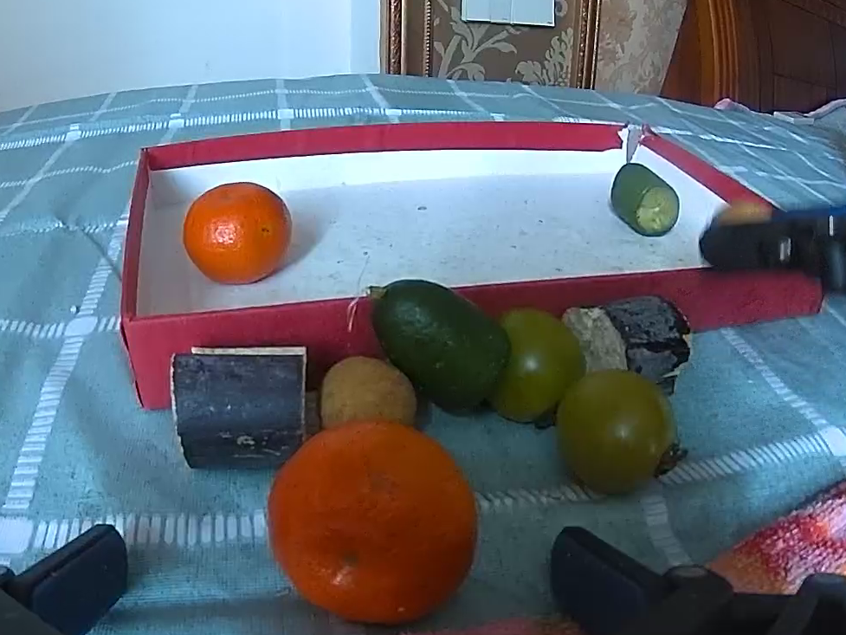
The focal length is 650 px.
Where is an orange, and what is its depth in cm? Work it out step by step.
Position in the image: (369, 510)
Edges: (268, 522), (476, 522)
Apparent span = 476 - 268 = 208 px
Physical span ≈ 4.3 cm
Distance = focal length · physical span / apparent span = 650 · 4.3 / 208 = 13.4 cm
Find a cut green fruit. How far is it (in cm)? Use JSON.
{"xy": [643, 202], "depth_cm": 30.1}
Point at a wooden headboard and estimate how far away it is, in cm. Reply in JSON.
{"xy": [773, 33], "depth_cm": 98.8}
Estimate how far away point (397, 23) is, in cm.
79.9
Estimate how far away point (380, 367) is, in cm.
17.6
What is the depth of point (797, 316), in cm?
25.4
